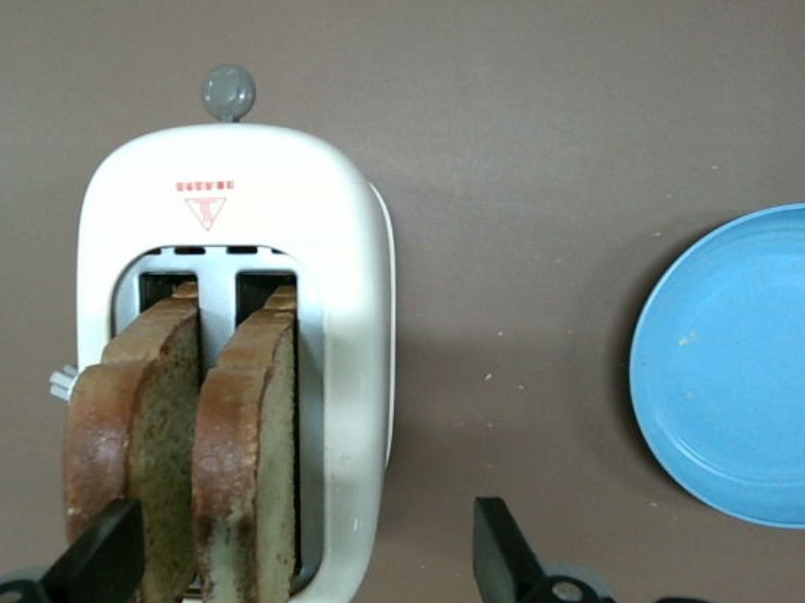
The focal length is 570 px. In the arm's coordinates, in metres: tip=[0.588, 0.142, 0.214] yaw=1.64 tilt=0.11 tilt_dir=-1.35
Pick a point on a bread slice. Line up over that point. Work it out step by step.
Bread slice: pixel (244, 432)
Spot straight below the gripper: (337, 432)
Gap right in the image ~ -0.018 m
Gap up in the image ~ 0.023 m
Image right, in the arm's axes = (cos(yaw), sin(yaw)) = (cos(1.64), sin(1.64)) = (-0.069, 0.998)
Image up, in the arm's axes = (-sin(yaw), cos(yaw)) = (-0.998, -0.069)
Move = gap right * image right + gap up * image up = -0.018 * (-0.069, 0.998) + 0.023 * (-0.998, -0.069) = (-0.022, -0.020) m
New position = tip + move = (0.588, 0.142) + (-0.022, -0.020) = (0.566, 0.122) m
Distance to move = sqrt((-0.022)**2 + (-0.020)**2) = 0.030 m
Already lined up (within 0.02 m)? 0.030 >= 0.02, so no
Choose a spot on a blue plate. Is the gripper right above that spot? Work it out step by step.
Blue plate: pixel (719, 337)
Spot straight below the gripper: (337, 432)
Gap right in the image ~ 0.225 m
Gap up in the image ~ 0.011 m
Image right, in the arm's axes = (cos(yaw), sin(yaw)) = (cos(1.64), sin(1.64)) = (-0.069, 0.998)
Image up, in the arm's axes = (-sin(yaw), cos(yaw)) = (-0.998, -0.069)
Move = gap right * image right + gap up * image up = 0.225 * (-0.069, 0.998) + 0.011 * (-0.998, -0.069) = (-0.027, 0.224) m
New position = tip + move = (0.588, 0.142) + (-0.027, 0.224) = (0.561, 0.366) m
Distance to move = sqrt((-0.027)**2 + 0.224**2) = 0.226 m
Lined up (within 0.02 m)? 0.226 >= 0.02, so no
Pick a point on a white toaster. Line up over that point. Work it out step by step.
White toaster: pixel (244, 209)
Spot straight below the gripper: (337, 432)
Gap right in the image ~ -0.035 m
Gap up in the image ~ 0.091 m
Image right, in the arm's axes = (cos(yaw), sin(yaw)) = (cos(1.64), sin(1.64)) = (-0.069, 0.998)
Image up, in the arm's axes = (-sin(yaw), cos(yaw)) = (-0.998, -0.069)
Move = gap right * image right + gap up * image up = -0.035 * (-0.069, 0.998) + 0.091 * (-0.998, -0.069) = (-0.088, -0.041) m
New position = tip + move = (0.588, 0.142) + (-0.088, -0.041) = (0.500, 0.101) m
Distance to move = sqrt((-0.088)**2 + (-0.041)**2) = 0.097 m
Already lined up (within 0.02 m)? 0.097 >= 0.02, so no
